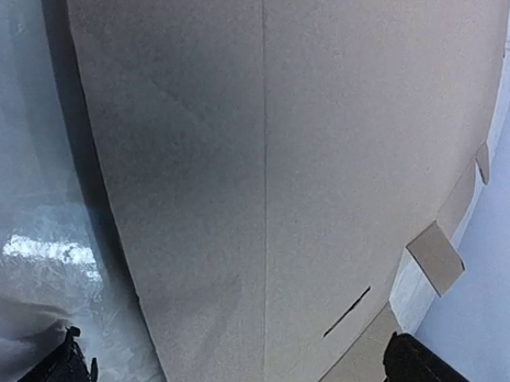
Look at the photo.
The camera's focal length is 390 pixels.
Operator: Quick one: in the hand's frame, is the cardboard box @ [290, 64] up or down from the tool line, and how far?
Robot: 6.4cm up
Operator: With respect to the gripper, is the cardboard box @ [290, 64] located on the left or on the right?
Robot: right
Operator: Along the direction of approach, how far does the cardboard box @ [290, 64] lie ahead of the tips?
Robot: 6.2cm
